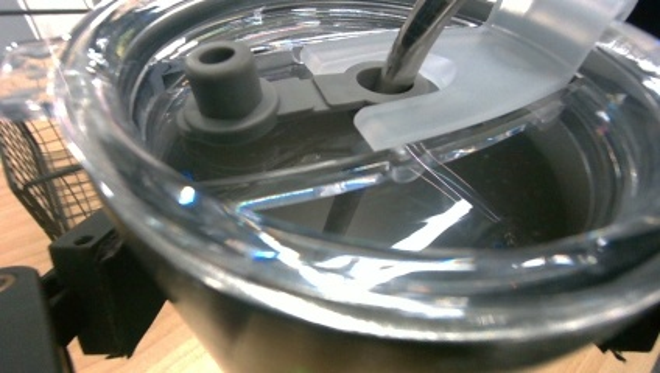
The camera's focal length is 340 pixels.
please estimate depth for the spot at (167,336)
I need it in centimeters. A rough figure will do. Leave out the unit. 22
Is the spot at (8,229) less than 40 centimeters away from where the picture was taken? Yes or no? yes
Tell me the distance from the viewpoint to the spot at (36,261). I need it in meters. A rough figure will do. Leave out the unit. 0.24
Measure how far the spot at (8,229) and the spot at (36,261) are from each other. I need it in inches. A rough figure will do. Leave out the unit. 2
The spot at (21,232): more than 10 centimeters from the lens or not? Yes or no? yes
